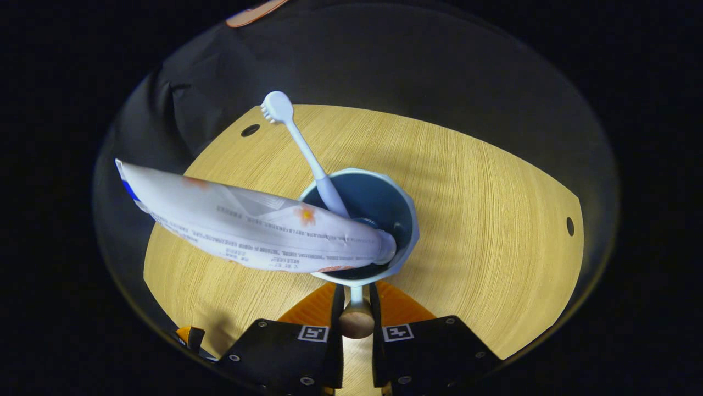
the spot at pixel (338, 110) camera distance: 367 millimetres
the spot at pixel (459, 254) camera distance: 192 millimetres
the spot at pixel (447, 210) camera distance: 225 millimetres
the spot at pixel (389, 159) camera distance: 279 millimetres
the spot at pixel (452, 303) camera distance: 160 millimetres
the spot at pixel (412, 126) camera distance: 322 millimetres
